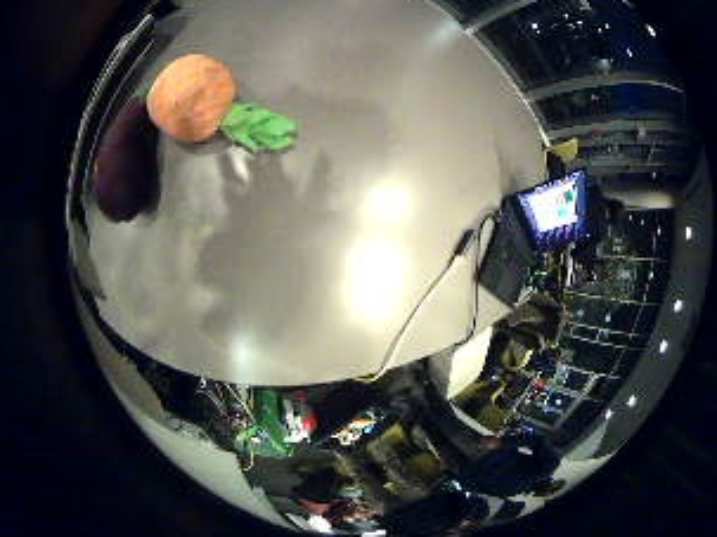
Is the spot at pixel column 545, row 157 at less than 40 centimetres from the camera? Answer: No
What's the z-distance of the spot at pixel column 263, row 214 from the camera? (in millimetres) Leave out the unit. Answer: 186
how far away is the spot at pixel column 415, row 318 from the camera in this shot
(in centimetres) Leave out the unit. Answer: 30.7
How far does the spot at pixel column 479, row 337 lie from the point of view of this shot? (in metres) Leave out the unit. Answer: 1.160
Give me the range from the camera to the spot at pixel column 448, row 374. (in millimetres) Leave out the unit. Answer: 1156
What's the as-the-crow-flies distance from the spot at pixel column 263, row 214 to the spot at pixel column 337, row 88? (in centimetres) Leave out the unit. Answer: 19.4
